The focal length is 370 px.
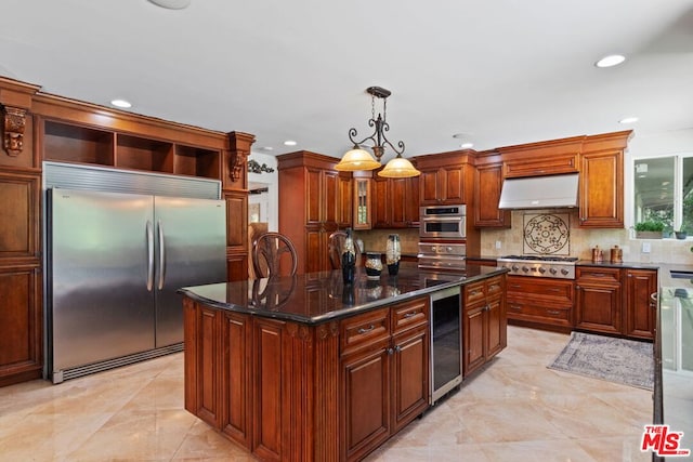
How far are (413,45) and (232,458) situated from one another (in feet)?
8.50

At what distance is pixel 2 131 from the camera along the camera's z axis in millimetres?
2939

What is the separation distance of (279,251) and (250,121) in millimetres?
1597

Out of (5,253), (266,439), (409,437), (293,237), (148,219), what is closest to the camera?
(266,439)

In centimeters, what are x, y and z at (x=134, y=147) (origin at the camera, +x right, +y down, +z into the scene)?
(-226, -89, 399)

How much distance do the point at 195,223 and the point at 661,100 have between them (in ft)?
14.6

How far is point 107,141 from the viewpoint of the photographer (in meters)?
3.71

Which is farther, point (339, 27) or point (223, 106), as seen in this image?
point (223, 106)

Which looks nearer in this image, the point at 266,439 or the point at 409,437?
the point at 266,439

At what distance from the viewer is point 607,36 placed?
2174mm

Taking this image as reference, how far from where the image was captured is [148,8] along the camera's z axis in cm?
190

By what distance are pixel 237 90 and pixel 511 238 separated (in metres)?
4.21

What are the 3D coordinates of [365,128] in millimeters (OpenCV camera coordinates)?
(208, -1129, 4109)

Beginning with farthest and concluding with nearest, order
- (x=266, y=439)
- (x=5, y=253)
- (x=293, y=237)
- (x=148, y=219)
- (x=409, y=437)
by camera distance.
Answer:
1. (x=293, y=237)
2. (x=148, y=219)
3. (x=5, y=253)
4. (x=409, y=437)
5. (x=266, y=439)

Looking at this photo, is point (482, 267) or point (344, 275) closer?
point (344, 275)

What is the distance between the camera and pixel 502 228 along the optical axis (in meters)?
5.45

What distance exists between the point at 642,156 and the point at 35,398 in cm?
653

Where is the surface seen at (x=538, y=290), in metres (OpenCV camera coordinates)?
(2.36, 0.73, 4.60)

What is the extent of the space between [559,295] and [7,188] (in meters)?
5.53

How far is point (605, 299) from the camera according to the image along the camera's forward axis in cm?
422

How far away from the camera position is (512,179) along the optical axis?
502 centimetres

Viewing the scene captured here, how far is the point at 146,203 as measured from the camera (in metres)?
3.52

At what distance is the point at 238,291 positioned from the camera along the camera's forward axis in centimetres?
227
